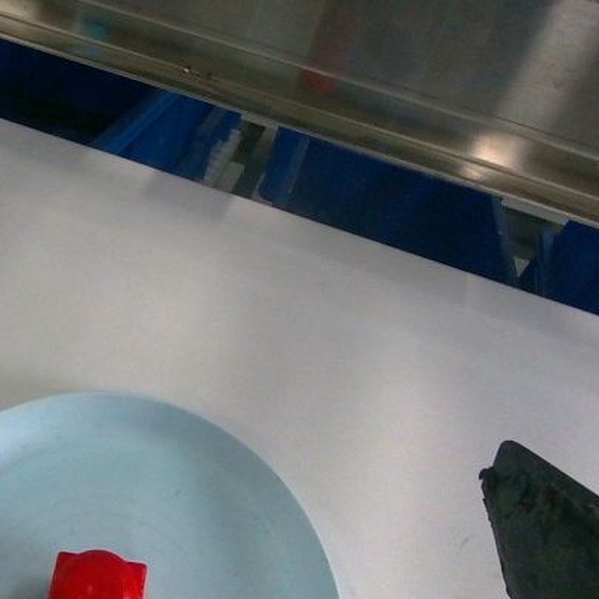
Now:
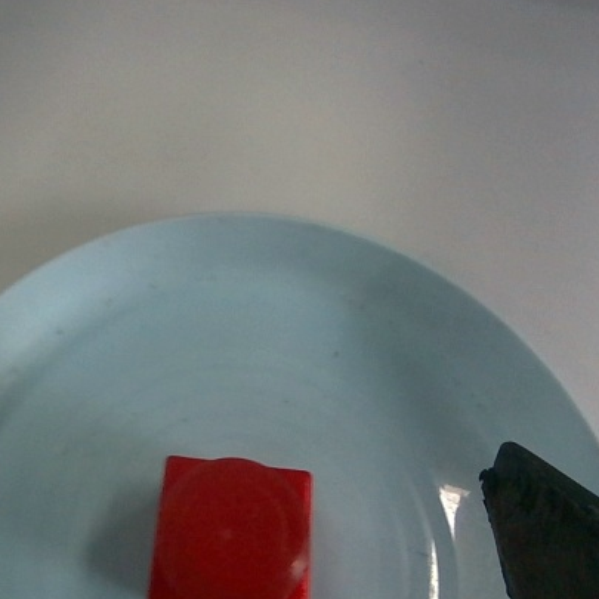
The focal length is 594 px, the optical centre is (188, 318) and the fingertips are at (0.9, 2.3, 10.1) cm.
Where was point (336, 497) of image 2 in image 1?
[168, 589]
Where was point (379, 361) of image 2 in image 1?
[205, 498]
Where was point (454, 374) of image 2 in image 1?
[252, 510]
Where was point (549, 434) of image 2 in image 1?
[305, 553]
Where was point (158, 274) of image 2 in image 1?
[63, 429]
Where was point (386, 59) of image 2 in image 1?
[231, 288]
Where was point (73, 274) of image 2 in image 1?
[3, 425]
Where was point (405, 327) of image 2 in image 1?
[225, 477]
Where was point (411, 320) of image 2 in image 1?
[229, 472]
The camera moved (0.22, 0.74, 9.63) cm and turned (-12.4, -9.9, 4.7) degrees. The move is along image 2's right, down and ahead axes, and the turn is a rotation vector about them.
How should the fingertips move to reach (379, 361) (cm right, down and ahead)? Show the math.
Match in image 1: (205, 498)
Lens distortion: small
Without the rotation = (205, 498) rotated by (12.4, 9.9, -4.7) degrees = (316, 360)
Disparity in x = 316 - 379 = -63 px
Pixels from centre = 316 - 188 = 128 px
Depth = (focal length × move right - pixels from centre × move ahead) / disparity = (594 × 0.22 - 128 × 9.63) / (-63) = (130.68 - 1232.64) / (-63) = -1101.96 / (-63) = 17.5 cm
Right of the camera = (x - centre x) × depth / focal length = (379 - 188) × 17.5 / 594 = 5.6 cm
Down from the camera = (y - centre y) × depth / focal length = (361 - 318) × 17.5 / 594 = 1.3 cm
From the fingertips = (right, down, depth) - fingertips = (5.6, 1.3, 17.5) - (0.9, 2.3, 10.1) = (4.7, -1.0, 7.4) cm
Between the fingers? no
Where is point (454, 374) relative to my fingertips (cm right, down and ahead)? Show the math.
Match in image 1: (252, 510)
Lens distortion: small
Without the rotation = (252, 510) rotated by (12.4, 9.9, -4.7) degrees = (364, 369)
Disparity in x = 364 - 454 = -90 px
Pixels from centre = 364 - 188 = 176 px
Depth = (focal length × move right - pixels from centre × move ahead) / disparity = (594 × 0.22 - 176 × 9.63) / (-90) = (130.68 - 1694.88) / (-90) = -1564.2 / (-90) = 17.4 cm
Right of the camera = (x - centre x) × depth / focal length = (454 - 188) × 17.4 / 594 = 7.8 cm
Down from the camera = (y - centre y) × depth / focal length = (374 - 318) × 17.4 / 594 = 1.6 cm
From the fingertips = (right, down, depth) - fingertips = (7.8, 1.6, 17.4) - (0.9, 2.3, 10.1) = (6.9, -0.7, 7.3) cm
Between the fingers? no
